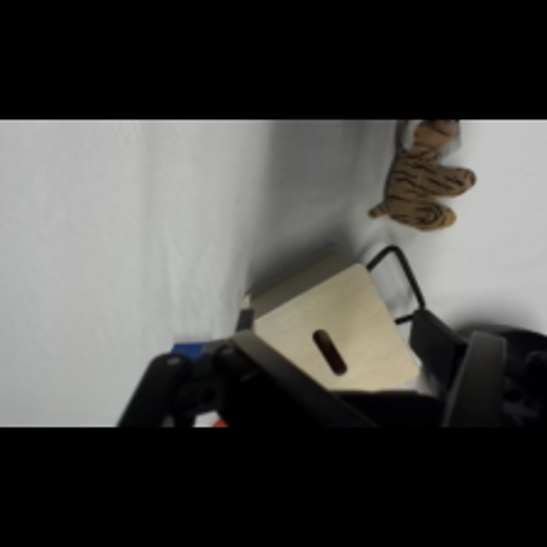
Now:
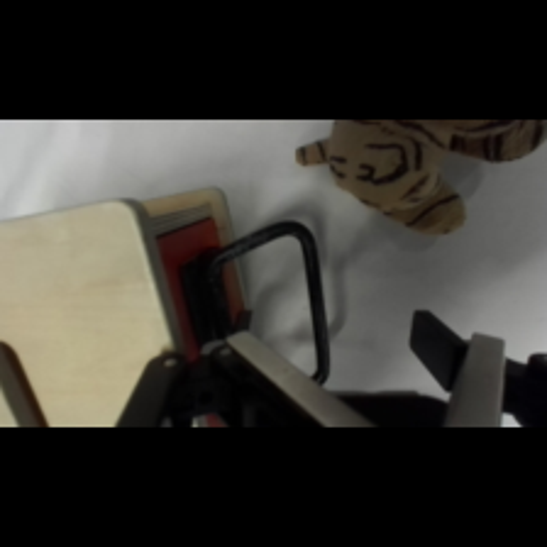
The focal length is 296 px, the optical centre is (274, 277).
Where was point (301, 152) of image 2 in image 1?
[371, 212]
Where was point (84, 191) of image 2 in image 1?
[268, 269]
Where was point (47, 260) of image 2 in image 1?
[333, 292]
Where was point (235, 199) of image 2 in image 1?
[345, 244]
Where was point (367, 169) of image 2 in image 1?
[419, 219]
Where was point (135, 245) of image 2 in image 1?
[364, 275]
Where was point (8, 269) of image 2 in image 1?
[319, 301]
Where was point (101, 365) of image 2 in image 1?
[358, 323]
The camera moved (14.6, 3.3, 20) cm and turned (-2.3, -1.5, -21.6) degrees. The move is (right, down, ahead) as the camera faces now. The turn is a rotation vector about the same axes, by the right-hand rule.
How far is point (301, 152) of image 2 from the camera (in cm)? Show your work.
Same point in image 1: (371, 212)
Lens distortion: small
Corrected for the turn = (371, 212) rotated by (2.3, 1.5, 21.6) degrees = (400, 242)
Parallax in x = 400 - 301 = 99 px
Pixels from centre = 400 - 274 = 126 px
Depth = (focal length * move right - pixels from centre * move ahead) / parallax = (296 * 14.6 - 126 * 20) / 99 = (4321.6 - 2520) / 99 = 1801.6 / 99 = 18.2 cm
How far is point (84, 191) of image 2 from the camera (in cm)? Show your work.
Same point in image 1: (268, 269)
Lens distortion: small
Corrected for the turn = (268, 269) rotated by (2.3, 1.5, 21.6) degrees = (281, 257)
Parallax in x = 281 - 84 = 197 px
Pixels from centre = 281 - 274 = 7 px
Depth = (focal length * move right - pixels from centre * move ahead) / parallax = (296 * 14.6 - 7 * 20) / 197 = (4321.6 - 140) / 197 = 4181.6 / 197 = 21.2 cm
